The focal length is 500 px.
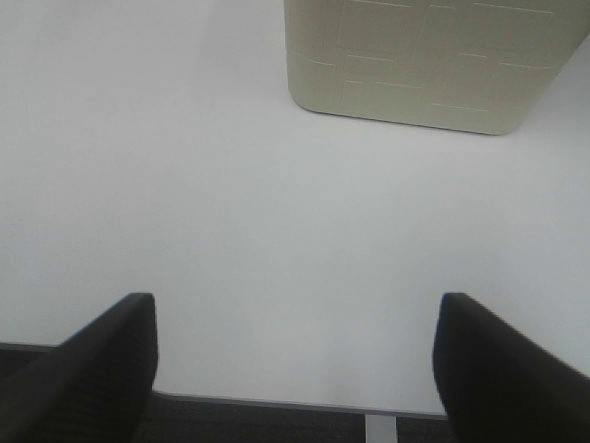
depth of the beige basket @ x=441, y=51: 33.8 cm.
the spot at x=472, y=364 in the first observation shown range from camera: 10.2 cm.
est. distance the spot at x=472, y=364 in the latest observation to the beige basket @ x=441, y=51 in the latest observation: 28.5 cm.
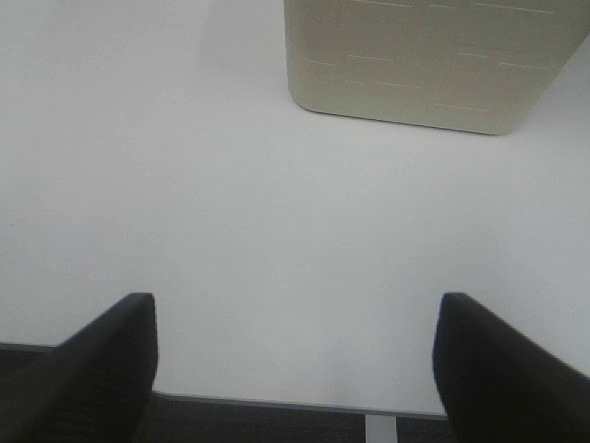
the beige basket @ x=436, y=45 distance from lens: 33.4 cm.
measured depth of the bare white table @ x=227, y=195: 38.9 cm.
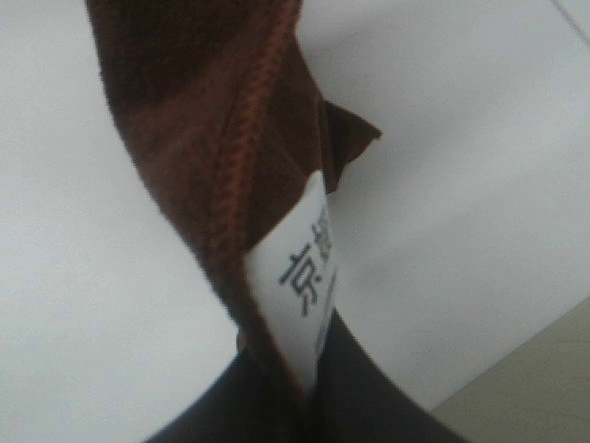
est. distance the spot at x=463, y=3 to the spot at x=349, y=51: 9.9 cm.
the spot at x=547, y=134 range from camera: 36.2 cm.
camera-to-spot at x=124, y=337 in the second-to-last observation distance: 9.9 cm.
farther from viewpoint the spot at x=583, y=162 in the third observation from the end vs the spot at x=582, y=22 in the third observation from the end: The spot at x=583, y=162 in the third observation from the end.
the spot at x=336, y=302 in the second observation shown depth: 34.7 cm.
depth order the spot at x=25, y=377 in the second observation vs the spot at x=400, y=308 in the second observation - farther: The spot at x=400, y=308 in the second observation.
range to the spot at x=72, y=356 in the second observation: 8.7 cm.
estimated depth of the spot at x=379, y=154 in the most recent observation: 33.8 cm.
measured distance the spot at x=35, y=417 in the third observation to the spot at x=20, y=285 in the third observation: 7.4 cm.
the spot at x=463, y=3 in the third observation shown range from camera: 36.6 cm.
